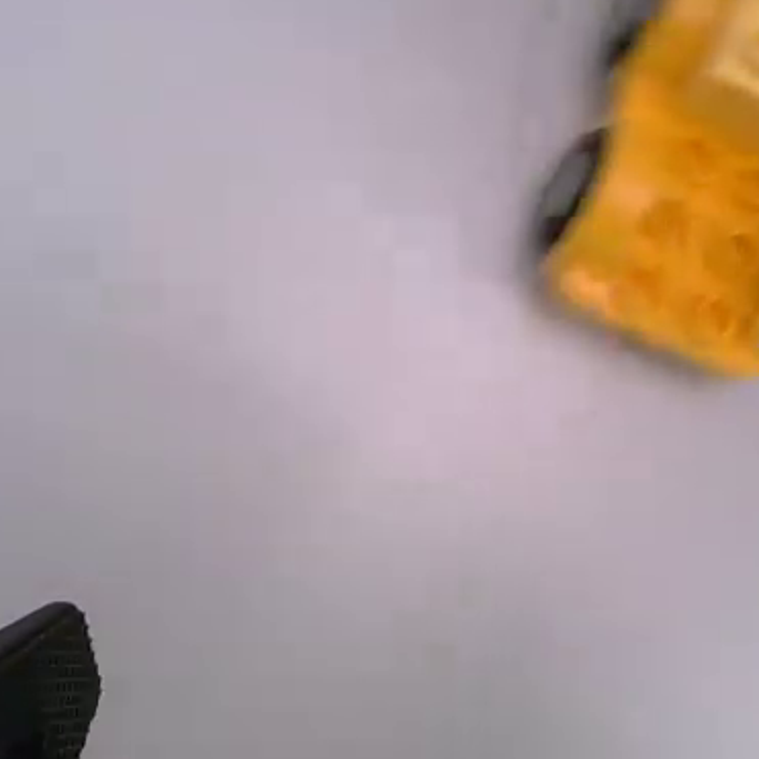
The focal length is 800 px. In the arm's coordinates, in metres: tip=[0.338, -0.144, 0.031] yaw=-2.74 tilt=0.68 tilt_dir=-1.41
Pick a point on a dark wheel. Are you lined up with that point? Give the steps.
Dark wheel: pixel (569, 183)
Spot straight below the gripper: (415, 594)
Offset right in the image ≈ 0.028 m
Offset up in the image ≈ 0.082 m
Image right, in the arm's axes = (cos(yaw), sin(yaw)) = (cos(-2.74), sin(-2.74)) = (-0.920, -0.391)
Image up, in the arm's axes = (-sin(yaw), cos(yaw)) = (0.391, -0.920)
Move = offset right × image right + offset up × image up = 0.028 × (-0.920, -0.391) + 0.082 × (0.391, -0.920) = (0.006, -0.086) m
New position = tip + move = (0.338, -0.144) + (0.006, -0.086) = (0.344, -0.230) m
Distance to move = √(0.006² + (-0.086)²) = 0.086 m
Lined up (within 0.02 m)? 0.086 ≥ 0.02, so no
